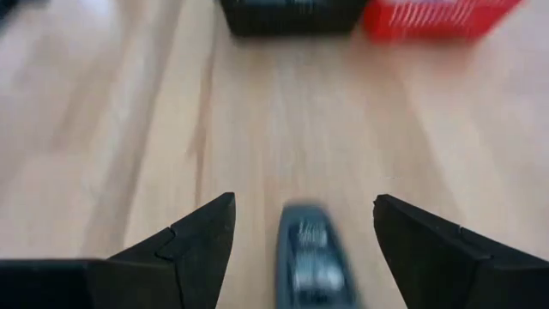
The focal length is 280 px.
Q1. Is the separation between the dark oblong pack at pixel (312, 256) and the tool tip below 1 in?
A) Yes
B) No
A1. B)

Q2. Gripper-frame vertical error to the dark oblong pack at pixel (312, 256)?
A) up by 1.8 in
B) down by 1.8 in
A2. B)

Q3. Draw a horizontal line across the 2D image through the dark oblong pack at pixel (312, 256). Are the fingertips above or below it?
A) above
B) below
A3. A)

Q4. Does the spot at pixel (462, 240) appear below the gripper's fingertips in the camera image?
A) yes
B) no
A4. A)

